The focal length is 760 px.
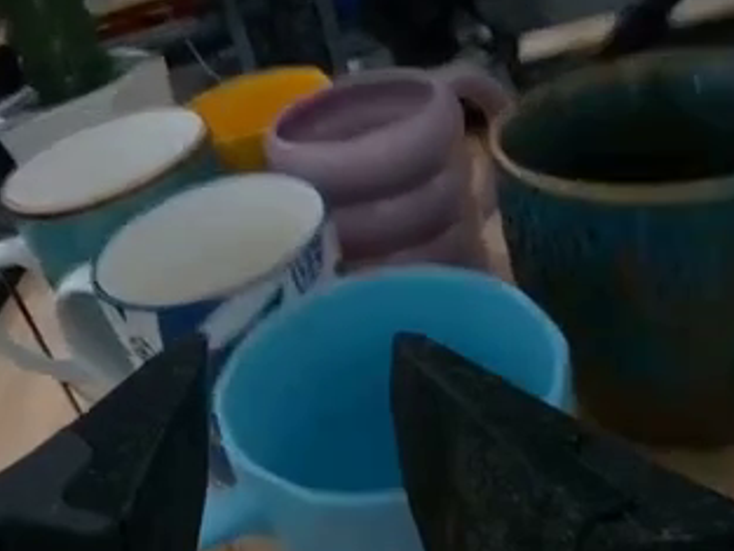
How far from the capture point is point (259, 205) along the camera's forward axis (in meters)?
0.258

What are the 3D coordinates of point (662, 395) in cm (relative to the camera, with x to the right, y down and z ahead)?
(9.1, 3.7, 25.8)

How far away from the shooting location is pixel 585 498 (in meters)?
0.066

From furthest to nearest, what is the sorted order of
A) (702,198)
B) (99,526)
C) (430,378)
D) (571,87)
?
(571,87) → (702,198) → (430,378) → (99,526)

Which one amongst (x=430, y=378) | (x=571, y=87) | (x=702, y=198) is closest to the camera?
(x=430, y=378)

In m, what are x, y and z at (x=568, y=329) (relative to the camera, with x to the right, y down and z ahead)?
(0.063, 0.017, 0.257)

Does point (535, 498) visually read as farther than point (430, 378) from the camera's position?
No

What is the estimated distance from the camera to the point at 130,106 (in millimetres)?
505

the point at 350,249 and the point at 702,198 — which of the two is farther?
the point at 350,249

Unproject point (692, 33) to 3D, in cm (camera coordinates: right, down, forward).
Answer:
(25.2, -19.0, 63.2)

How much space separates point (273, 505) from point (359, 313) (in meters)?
0.072

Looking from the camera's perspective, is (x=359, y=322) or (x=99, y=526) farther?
(x=359, y=322)

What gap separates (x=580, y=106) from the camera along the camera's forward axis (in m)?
0.288

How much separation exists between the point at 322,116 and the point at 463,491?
0.882 ft

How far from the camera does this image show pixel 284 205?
255 mm

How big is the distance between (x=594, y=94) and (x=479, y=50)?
0.373 metres

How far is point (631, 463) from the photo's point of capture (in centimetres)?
7.3

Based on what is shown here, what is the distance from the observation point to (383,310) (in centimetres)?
22.7

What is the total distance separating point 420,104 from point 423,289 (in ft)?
0.445

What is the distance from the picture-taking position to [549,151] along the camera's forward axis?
285mm

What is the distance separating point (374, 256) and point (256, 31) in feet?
8.905

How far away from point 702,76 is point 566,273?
0.095 m

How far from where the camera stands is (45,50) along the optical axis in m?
0.498
